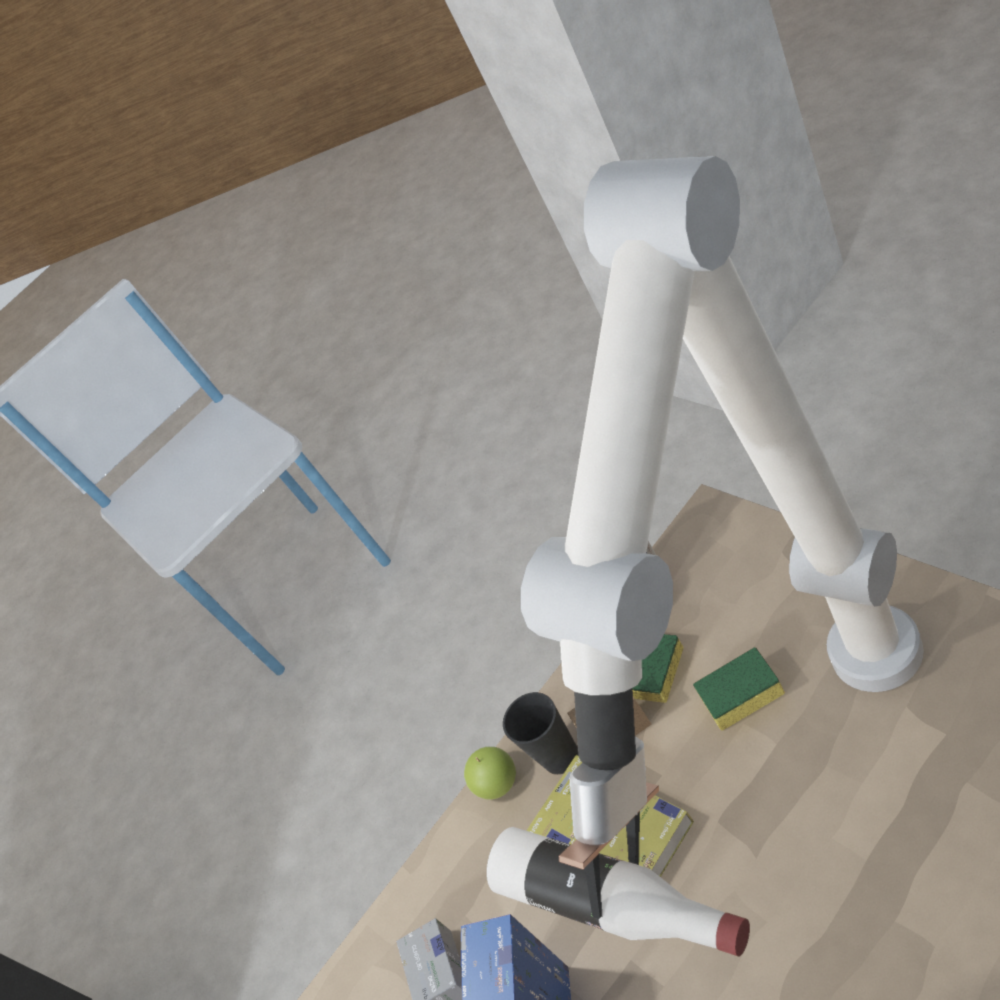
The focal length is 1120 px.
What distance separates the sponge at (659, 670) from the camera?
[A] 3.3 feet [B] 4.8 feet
B
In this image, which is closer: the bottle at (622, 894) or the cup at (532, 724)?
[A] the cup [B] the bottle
B
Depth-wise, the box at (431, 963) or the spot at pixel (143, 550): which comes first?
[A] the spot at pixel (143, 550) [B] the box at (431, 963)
B
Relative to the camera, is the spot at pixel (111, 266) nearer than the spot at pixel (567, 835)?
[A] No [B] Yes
A
